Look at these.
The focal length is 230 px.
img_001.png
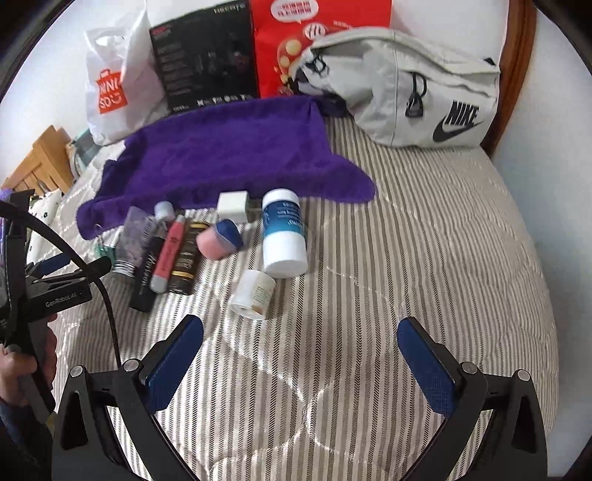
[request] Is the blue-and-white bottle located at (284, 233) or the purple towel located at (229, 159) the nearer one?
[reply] The blue-and-white bottle.
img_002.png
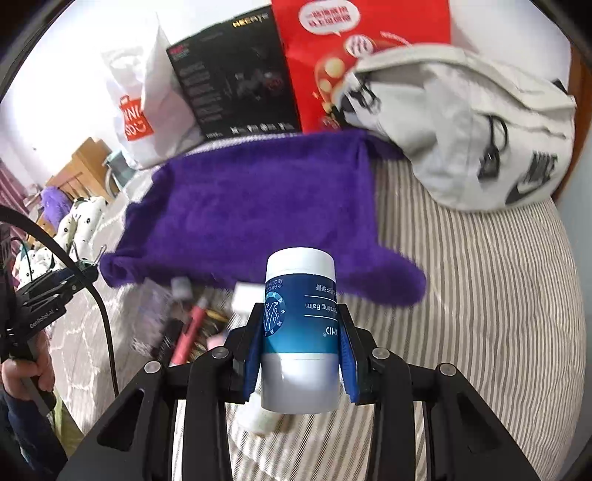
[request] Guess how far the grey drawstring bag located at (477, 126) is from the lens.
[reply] 0.132 metres.
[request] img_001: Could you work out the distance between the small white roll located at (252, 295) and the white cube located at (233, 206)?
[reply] 0.095 metres.
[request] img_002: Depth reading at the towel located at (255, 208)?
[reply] 0.270 metres.
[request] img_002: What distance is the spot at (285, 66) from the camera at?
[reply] 0.253 metres.
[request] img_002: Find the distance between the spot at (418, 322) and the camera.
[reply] 0.170 metres.
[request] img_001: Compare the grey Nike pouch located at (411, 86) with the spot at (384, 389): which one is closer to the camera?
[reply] The spot at (384, 389).
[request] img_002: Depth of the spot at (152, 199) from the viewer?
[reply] 0.297 metres.
